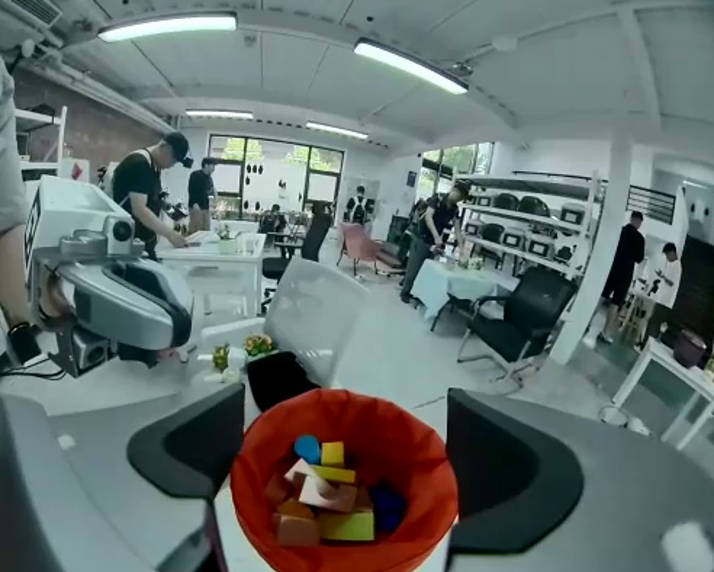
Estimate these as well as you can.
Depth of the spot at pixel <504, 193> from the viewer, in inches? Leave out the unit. 96.7
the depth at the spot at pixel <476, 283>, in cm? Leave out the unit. 214.5
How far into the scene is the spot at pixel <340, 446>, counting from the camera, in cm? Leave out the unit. 24.7
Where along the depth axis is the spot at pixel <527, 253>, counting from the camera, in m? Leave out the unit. 2.155
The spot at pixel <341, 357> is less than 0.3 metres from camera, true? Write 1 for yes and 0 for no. 0
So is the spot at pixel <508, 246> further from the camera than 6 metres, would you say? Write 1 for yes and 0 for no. 0
